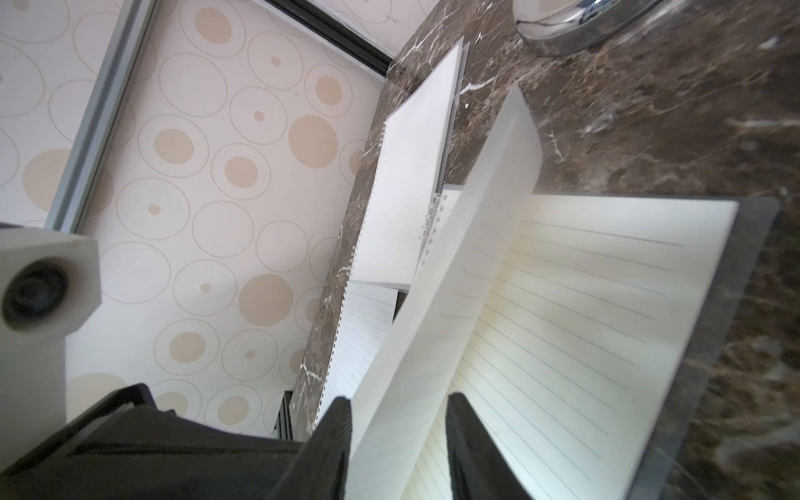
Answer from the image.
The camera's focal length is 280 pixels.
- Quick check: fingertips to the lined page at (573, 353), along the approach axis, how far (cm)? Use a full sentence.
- Along the tool axis, the lined page at (573, 353) sits beyond the tool tip by 3.2 centimeters.
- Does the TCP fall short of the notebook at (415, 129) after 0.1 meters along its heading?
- yep
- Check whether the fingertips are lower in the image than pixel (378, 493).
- Nope.
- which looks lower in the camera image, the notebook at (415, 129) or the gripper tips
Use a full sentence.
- The gripper tips are lower in the camera image.
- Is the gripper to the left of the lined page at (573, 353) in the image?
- yep
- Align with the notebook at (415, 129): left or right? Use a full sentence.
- To center on the notebook at (415, 129), the arm must translate right.
